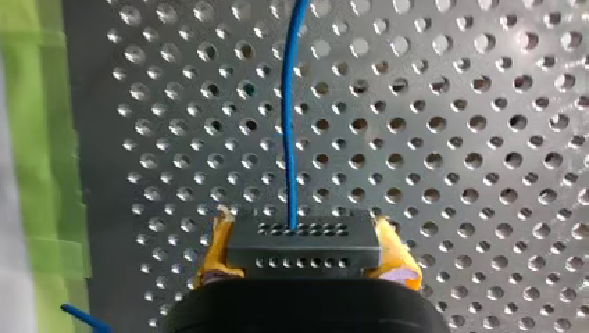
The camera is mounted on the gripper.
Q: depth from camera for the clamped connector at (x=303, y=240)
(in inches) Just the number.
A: 4.5
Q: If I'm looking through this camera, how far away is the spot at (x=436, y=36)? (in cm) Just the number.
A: 20.7
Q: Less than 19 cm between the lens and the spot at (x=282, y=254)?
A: Yes.
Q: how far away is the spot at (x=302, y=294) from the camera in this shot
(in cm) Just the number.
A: 8.0
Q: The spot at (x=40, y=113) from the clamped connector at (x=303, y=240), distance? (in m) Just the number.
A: 0.204
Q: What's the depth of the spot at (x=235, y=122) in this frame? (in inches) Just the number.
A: 9.1
